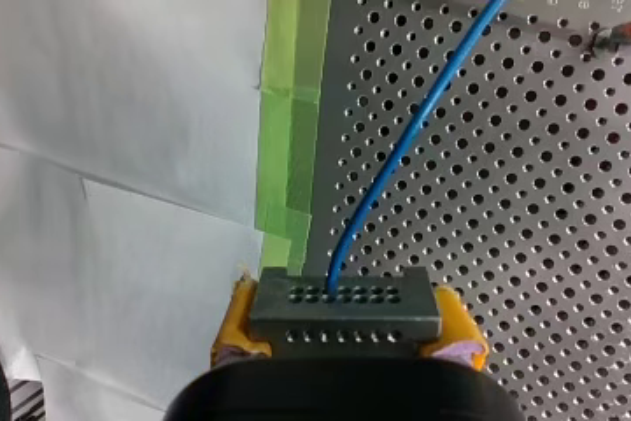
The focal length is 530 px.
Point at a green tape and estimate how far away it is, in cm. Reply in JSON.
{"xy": [295, 144], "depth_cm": 43.5}
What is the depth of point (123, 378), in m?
0.591
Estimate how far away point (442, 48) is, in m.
0.382
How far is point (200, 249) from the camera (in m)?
0.496
